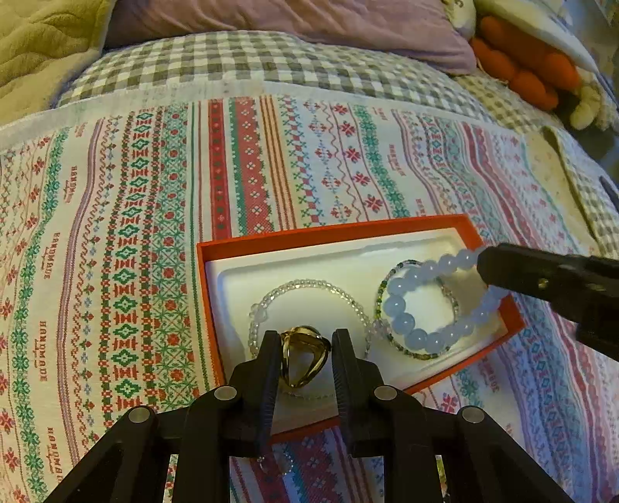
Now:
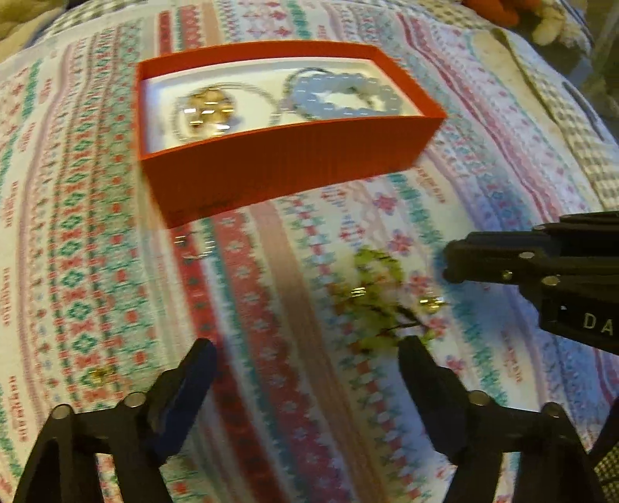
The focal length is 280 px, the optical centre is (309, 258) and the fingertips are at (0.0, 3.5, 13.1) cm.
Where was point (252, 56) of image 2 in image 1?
[335, 238]
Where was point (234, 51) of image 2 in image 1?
[316, 235]
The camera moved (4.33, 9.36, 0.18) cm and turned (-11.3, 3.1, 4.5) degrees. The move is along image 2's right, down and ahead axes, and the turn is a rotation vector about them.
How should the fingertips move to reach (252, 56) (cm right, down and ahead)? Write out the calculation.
Same point in image 1: (335, 238)
Lens distortion: too large to triangulate
Depth by eye: about 14.9 cm
Right of the camera: about -3.9 cm
Down from the camera: about -13.5 cm
From the fingertips = (right, down, depth) - fingertips = (-3.9, -13.5, 14.9) - (0.0, 3.5, 13.1) = (-3.9, -17.0, 1.8) cm
If I closed now, would that point be between the fingertips? no
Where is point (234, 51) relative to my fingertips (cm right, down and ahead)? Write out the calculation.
Same point in image 1: (316, 235)
Lens distortion: too large to triangulate
Depth by eye: about 14.0 cm
Right of the camera: about -4.9 cm
Down from the camera: about -13.4 cm
From the fingertips = (right, down, depth) - fingertips = (-4.9, -13.4, 14.0) - (0.0, 3.5, 13.1) = (-4.9, -16.9, 0.9) cm
If I closed now, would that point be between the fingertips? no
